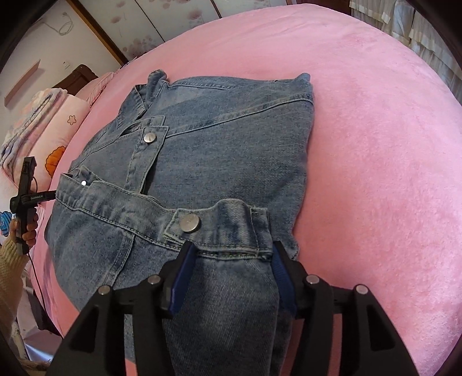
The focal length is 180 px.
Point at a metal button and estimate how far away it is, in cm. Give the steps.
Position in the image: (189, 223)
Endpoints: (179, 228), (199, 218)
Size in pixels = √((199 − 179)² + (228 − 218)²) = 22 px
True size ≈ 1.7 cm
Depth = focal length × true size ÷ size in pixels = 180 × 1.7 ÷ 22 = 13.9 cm
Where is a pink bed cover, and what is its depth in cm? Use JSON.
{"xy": [375, 145], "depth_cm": 11.2}
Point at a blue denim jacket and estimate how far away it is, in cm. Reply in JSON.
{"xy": [225, 156], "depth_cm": 15.8}
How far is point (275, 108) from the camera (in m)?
0.16
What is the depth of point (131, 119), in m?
0.28
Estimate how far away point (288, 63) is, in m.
0.20
